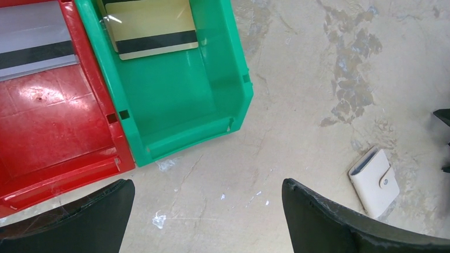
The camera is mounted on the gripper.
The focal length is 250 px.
If the image were rotated by two quarter turns, would the gold credit card @ <151, 27> sit on the left or right?
=> Right.
Sliding the camera sideways to centre the gold credit card @ <151, 27>, which way should it move, right or left?
=> Left.
